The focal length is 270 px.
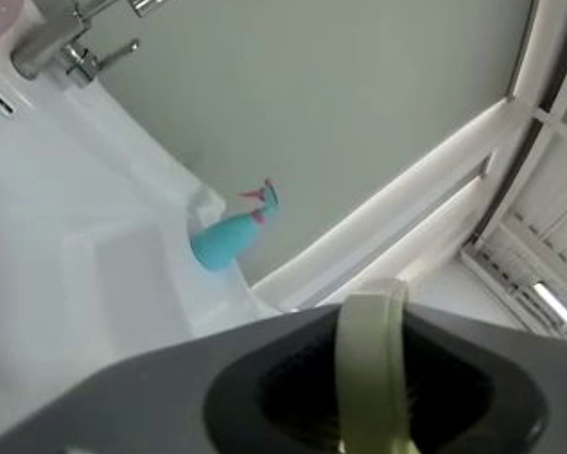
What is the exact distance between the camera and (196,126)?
0.672 metres

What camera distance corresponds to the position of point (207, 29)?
19.37 inches

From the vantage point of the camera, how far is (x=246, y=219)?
1.778ft

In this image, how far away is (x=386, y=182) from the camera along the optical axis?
135.9 centimetres

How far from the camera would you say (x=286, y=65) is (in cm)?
63.2

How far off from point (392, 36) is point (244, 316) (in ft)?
2.856

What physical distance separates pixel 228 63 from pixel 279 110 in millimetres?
208

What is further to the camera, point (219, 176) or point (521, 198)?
point (521, 198)

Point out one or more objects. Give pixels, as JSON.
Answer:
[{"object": "faucet", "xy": [51, 43]}, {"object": "soap dish", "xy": [372, 347]}]

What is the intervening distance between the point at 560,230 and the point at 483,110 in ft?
6.202

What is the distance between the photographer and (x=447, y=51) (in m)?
0.795

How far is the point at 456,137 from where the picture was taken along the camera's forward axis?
1353mm

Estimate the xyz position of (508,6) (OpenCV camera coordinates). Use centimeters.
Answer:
(99.1, -100.0, 68.9)

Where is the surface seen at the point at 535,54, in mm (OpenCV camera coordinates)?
(1418, -962, 907)

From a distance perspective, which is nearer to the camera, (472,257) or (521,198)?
(521,198)

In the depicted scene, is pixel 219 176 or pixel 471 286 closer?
pixel 219 176

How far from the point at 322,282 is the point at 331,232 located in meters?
0.276

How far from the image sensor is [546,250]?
2.219 metres
